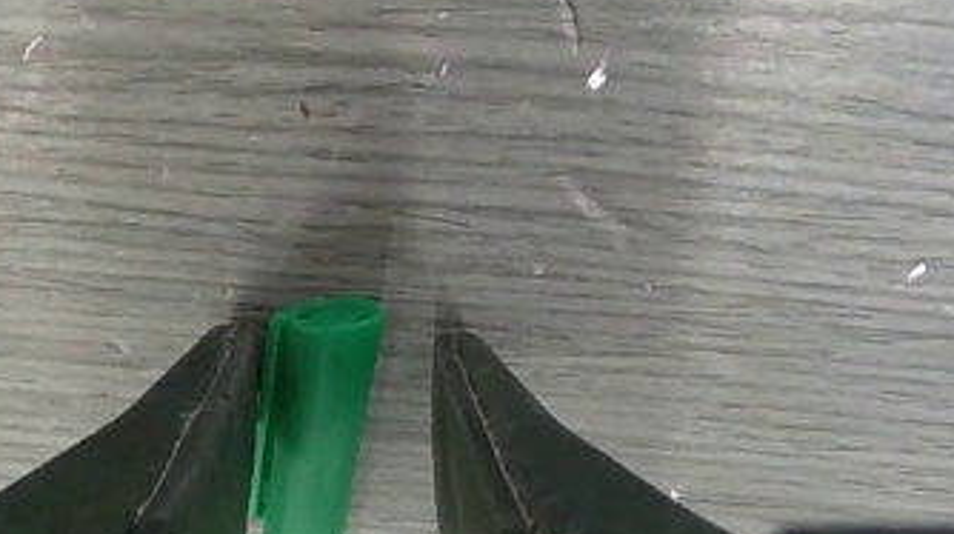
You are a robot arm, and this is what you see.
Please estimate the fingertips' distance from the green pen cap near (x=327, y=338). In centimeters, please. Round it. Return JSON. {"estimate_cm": 1}
